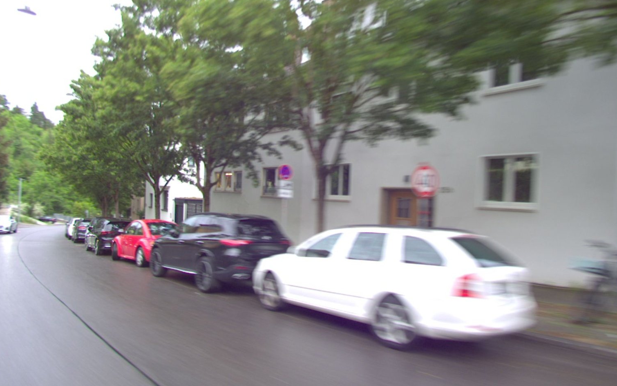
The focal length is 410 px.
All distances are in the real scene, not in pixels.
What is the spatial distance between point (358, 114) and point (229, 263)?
3955mm

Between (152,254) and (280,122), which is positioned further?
(280,122)

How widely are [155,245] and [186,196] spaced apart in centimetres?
1919

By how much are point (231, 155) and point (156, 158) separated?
817 cm

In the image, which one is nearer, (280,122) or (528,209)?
(528,209)

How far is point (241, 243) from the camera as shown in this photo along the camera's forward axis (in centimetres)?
800

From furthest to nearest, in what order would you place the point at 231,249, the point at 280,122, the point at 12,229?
the point at 12,229
the point at 280,122
the point at 231,249

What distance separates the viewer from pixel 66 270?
11166 mm

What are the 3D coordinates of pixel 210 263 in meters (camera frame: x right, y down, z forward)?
(-1.97, 1.38, 8.15)

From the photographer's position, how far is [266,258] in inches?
281

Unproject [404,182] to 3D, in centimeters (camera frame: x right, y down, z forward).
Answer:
(296, -31, 1262)

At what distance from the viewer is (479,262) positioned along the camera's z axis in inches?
172

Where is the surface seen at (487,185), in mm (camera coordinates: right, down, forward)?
(4712, -196, 10717)

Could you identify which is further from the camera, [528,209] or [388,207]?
[388,207]

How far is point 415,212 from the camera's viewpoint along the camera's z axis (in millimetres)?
12758

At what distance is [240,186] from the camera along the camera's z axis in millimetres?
20945

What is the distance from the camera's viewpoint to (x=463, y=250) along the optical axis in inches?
177

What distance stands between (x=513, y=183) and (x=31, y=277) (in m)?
13.4

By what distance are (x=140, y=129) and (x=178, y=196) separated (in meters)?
13.7

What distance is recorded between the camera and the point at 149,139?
1698 centimetres

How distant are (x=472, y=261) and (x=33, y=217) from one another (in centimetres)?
9248

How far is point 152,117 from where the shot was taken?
50.6ft

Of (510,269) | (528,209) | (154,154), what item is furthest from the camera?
(154,154)
